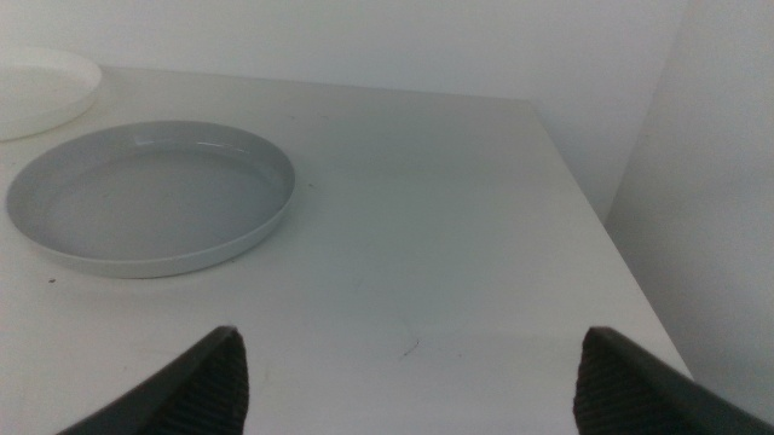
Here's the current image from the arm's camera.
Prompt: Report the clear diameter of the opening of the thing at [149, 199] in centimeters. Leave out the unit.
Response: 18.4

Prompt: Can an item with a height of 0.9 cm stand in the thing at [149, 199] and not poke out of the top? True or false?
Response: true

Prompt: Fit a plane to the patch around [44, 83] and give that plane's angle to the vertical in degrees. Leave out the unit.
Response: 89

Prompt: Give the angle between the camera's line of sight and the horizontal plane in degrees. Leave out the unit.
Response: 35

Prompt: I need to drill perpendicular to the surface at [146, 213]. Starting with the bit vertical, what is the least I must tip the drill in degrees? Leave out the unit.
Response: 2

